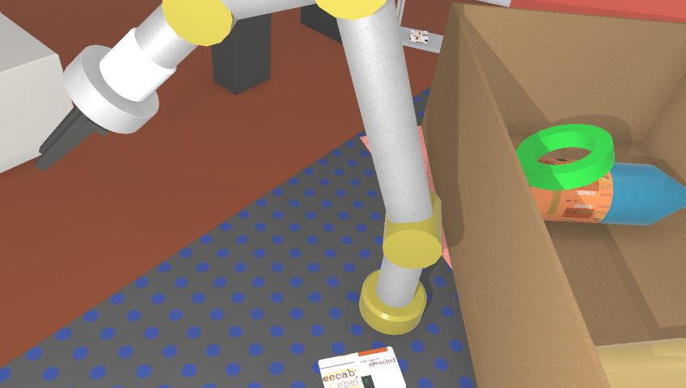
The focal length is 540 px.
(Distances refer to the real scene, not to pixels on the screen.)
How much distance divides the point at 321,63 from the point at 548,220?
174.0 cm

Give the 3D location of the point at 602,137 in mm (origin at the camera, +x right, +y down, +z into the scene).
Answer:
(321, -70, 669)

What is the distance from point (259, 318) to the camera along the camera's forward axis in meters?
0.620

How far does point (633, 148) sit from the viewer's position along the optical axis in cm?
93.5

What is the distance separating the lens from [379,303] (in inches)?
23.97

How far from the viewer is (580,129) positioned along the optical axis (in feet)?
2.298

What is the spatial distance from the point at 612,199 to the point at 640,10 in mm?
478

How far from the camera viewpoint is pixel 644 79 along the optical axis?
2.838 feet

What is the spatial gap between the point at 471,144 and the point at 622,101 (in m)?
0.401

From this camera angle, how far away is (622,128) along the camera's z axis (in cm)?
93.3

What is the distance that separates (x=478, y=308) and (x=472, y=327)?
3.1cm

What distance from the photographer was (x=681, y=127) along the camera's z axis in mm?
856

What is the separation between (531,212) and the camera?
47.6 cm

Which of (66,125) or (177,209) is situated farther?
(177,209)

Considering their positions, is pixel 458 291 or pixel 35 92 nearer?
pixel 458 291

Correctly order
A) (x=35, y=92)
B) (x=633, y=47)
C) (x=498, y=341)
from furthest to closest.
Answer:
(x=35, y=92)
(x=633, y=47)
(x=498, y=341)

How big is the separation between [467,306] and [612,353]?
0.512 ft

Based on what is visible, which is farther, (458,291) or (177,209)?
(177,209)

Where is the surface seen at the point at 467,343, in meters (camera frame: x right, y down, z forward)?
(0.144, 0.172, 0.624)

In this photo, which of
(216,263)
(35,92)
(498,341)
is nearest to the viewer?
(498,341)

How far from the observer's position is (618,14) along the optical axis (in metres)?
1.025

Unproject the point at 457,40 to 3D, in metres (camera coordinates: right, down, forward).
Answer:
(0.156, -0.208, 0.735)

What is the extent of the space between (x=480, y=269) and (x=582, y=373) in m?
0.222
